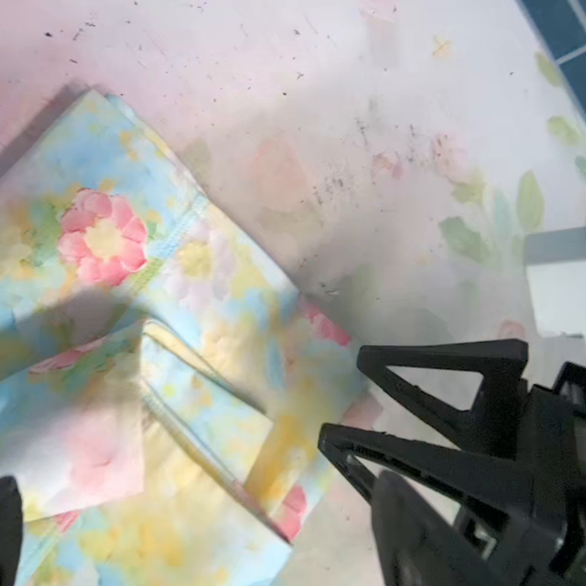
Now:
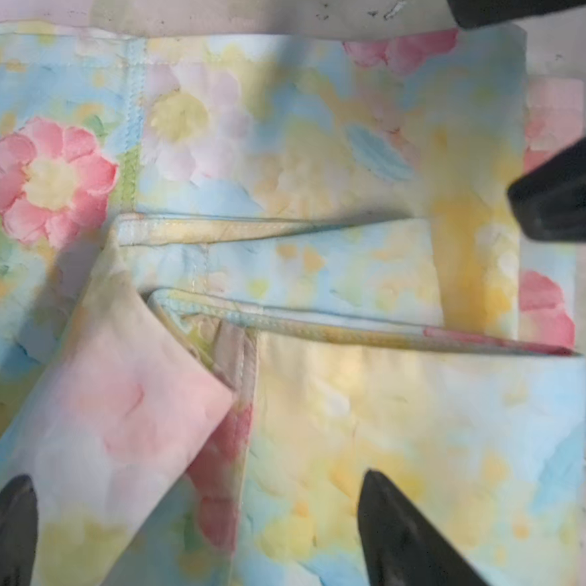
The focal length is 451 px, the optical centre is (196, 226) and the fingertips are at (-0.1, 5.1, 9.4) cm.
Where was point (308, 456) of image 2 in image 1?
[135, 507]
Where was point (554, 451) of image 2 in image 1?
[250, 584]
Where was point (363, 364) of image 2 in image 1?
[196, 477]
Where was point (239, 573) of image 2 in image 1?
[58, 547]
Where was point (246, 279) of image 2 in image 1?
[165, 380]
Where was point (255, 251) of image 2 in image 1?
[181, 369]
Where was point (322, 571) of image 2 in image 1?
[103, 574]
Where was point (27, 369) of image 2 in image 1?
[7, 333]
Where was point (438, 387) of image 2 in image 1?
[222, 516]
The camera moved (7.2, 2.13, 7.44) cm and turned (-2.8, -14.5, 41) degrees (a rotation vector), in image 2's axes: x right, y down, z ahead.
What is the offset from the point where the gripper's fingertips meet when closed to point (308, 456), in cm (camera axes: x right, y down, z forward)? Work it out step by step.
In image 1: (135, 507)
Lens distortion: small, but non-square pixels can throw off triangulation
Depth by eye ≈ 14.3 cm
Right of the camera ≈ 3.5 cm
Down from the camera ≈ 6.8 cm
Offset = (right, down, depth) - fingertips = (3.5, 6.8, 14.3) - (-0.1, 5.1, 9.4) = (3.6, 1.7, 4.9) cm
Between the fingers? no
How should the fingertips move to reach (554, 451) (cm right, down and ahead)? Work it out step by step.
In image 1: (250, 584)
Lens distortion: small, but non-square pixels can throw off triangulation
Depth by eye ≈ 14.0 cm
Right of the camera ≈ 11.2 cm
Down from the camera ≈ 6.5 cm
Offset = (right, down, depth) - fingertips = (11.2, 6.5, 14.0) - (-0.1, 5.1, 9.4) = (11.3, 1.4, 4.6) cm
Between the fingers? no
